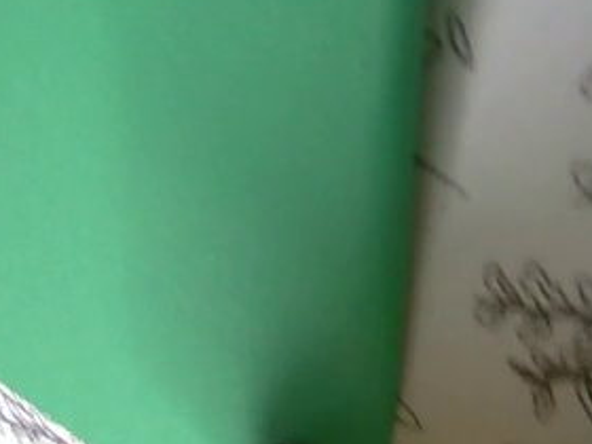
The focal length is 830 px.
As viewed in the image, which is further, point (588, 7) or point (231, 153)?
point (231, 153)

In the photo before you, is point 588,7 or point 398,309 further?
point 398,309

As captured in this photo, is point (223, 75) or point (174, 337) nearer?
point (223, 75)

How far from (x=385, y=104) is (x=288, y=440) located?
4.1 centimetres

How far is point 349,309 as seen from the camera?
0.251ft

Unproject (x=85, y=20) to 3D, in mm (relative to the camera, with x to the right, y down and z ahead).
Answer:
(-21, -20, 81)

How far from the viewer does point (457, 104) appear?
0.063 m

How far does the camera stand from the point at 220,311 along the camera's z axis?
0.087 meters

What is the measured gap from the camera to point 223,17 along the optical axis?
0.070 m

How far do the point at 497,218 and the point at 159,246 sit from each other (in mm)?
38

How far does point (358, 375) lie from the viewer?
8.0cm

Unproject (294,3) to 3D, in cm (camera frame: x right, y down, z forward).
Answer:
(0.0, -1.8, 6.5)

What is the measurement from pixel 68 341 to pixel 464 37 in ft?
0.233

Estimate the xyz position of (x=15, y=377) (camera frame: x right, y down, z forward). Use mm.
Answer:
(-42, 23, 123)

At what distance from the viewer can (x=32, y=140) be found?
0.311 feet

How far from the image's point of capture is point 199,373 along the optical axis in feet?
0.307

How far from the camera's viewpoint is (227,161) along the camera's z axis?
0.077 metres

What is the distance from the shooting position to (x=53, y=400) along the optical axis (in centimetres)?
11.9

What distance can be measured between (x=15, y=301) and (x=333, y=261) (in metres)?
0.058
